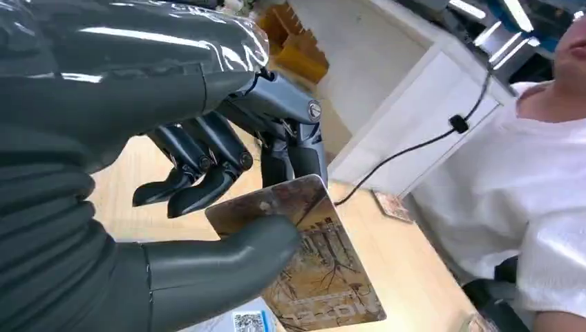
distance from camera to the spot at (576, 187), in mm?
The spot at (576, 187) appears at a camera distance of 505 mm.
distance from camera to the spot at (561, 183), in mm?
The spot at (561, 183) appears at a camera distance of 520 mm.
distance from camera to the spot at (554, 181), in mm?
The spot at (554, 181) appears at a camera distance of 527 mm.
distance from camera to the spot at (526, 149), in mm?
The spot at (526, 149) appears at a camera distance of 569 mm.
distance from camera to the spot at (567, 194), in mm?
The spot at (567, 194) appears at a camera distance of 511 mm.
